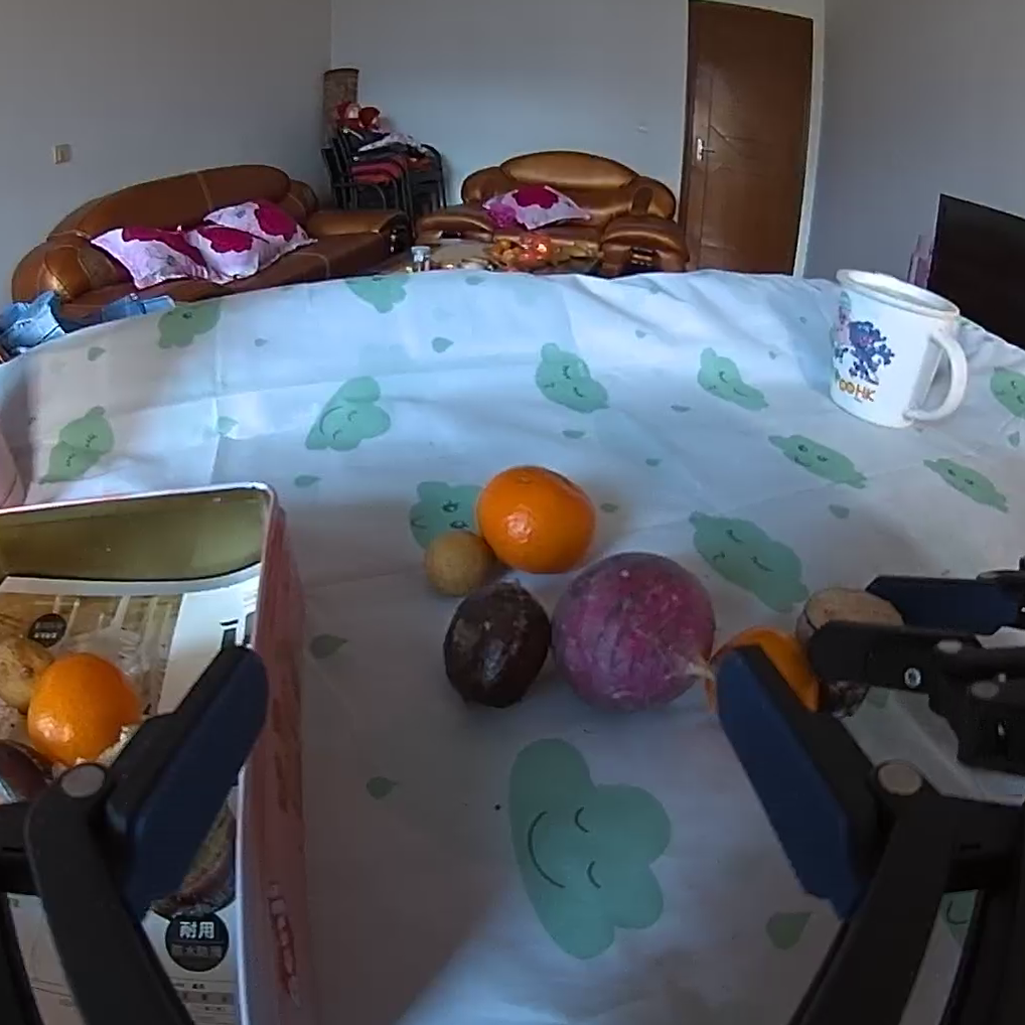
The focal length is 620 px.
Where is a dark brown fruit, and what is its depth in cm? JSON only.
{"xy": [497, 638], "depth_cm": 17.6}
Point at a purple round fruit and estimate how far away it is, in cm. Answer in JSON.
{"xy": [632, 629], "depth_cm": 16.6}
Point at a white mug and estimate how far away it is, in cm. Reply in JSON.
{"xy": [895, 329], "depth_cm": 34.0}
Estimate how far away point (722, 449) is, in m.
0.337
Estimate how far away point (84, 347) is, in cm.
34.2
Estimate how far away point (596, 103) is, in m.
3.552
